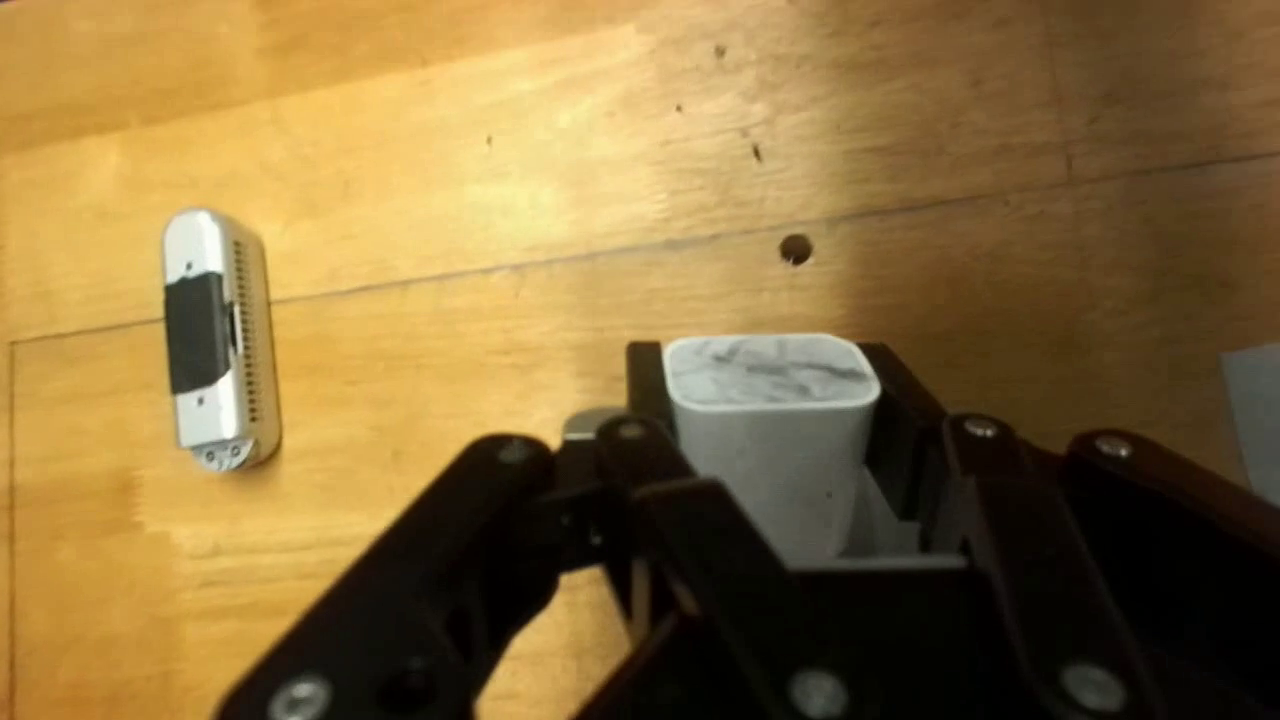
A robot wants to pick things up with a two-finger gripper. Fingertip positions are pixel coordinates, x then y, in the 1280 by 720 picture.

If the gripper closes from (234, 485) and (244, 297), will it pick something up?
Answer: No

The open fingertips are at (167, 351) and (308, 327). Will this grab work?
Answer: Yes

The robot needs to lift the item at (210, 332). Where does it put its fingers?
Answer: [[152, 359], [326, 332]]

